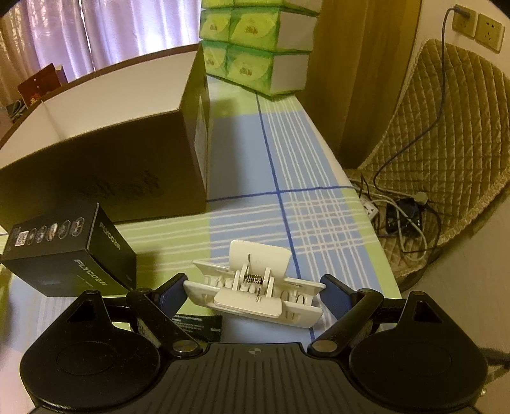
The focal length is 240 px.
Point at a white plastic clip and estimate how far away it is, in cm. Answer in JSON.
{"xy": [255, 288], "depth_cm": 12.4}
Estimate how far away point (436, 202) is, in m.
0.495
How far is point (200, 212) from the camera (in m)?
0.243
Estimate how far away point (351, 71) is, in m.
0.564
